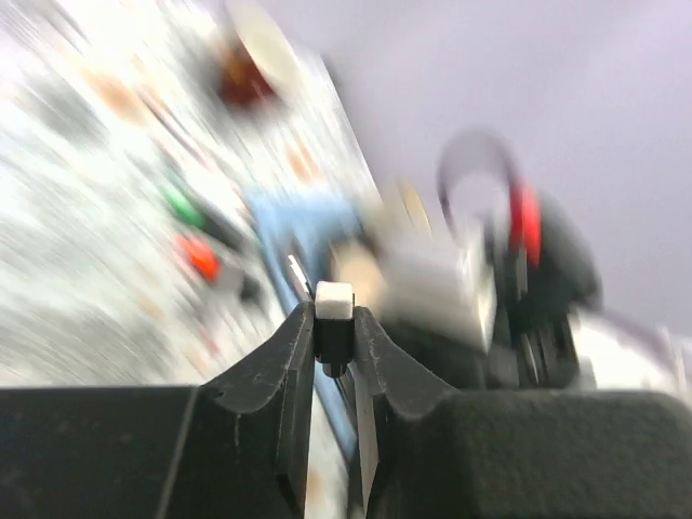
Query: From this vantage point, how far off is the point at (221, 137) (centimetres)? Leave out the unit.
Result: 47.1
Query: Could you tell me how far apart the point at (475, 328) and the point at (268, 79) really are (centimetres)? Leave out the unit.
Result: 38.2
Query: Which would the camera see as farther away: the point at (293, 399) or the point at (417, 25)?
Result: point at (417, 25)
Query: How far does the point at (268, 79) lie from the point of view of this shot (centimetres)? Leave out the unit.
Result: 46.3
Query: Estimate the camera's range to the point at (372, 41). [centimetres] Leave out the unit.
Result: 79.4
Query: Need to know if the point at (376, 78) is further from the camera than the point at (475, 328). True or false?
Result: true
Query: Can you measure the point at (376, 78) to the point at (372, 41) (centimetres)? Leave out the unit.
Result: 6.8
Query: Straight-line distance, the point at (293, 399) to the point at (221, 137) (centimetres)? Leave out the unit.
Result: 44.5
